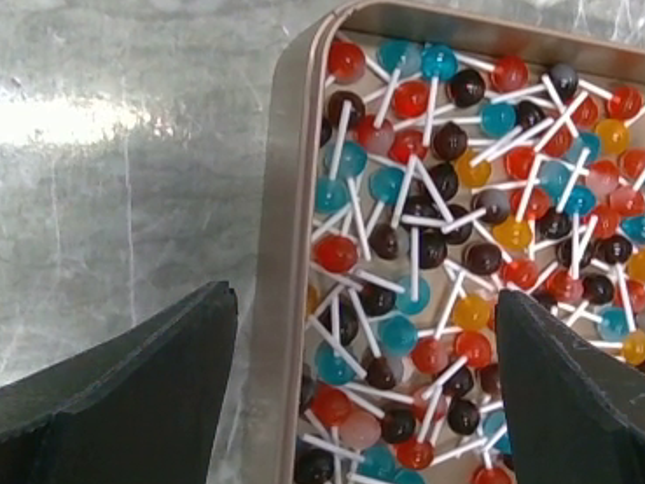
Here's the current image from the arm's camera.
| the spot at pixel (280, 109) depth (from camera) | 230 mm. |
| range to the spot at pixel (602, 247) | 276 mm. |
| estimated depth of the spot at pixel (605, 411) | 80 mm. |
| distance between the spot at pixel (605, 411) and the spot at pixel (527, 421) | 38 mm. |
